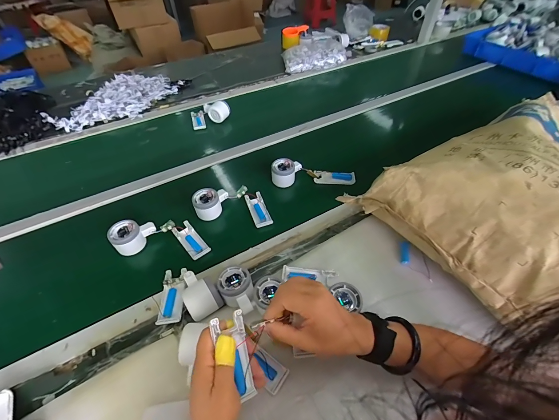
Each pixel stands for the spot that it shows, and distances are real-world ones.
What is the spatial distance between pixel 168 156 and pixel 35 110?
0.545 metres

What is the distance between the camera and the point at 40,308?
0.584m

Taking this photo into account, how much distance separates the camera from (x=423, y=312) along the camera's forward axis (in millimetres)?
494

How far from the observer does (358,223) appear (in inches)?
22.85

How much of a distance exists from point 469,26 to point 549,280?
1711mm

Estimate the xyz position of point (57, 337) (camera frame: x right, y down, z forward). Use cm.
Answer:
(-50.3, 28.8, 61.2)

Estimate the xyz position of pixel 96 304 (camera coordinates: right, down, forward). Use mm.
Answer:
(-454, 234, 672)

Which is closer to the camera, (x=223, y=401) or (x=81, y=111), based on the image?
(x=223, y=401)

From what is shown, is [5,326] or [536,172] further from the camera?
[5,326]

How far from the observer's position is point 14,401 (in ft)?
1.254

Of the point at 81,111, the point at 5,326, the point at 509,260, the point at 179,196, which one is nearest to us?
the point at 509,260

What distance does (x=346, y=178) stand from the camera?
2.284 feet

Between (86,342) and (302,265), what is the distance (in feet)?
1.290

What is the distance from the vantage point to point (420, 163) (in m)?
0.491

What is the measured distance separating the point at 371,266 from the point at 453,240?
164 millimetres

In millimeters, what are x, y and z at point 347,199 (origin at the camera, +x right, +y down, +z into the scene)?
(137, -20, 543)

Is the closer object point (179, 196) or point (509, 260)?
point (509, 260)

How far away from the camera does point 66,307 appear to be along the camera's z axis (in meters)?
0.627

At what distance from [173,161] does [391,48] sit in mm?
1171

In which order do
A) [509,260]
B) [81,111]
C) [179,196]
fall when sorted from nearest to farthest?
[509,260]
[179,196]
[81,111]

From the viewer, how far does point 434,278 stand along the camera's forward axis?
19.92 inches

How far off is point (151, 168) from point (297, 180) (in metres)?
0.435

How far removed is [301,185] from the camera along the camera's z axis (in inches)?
27.89
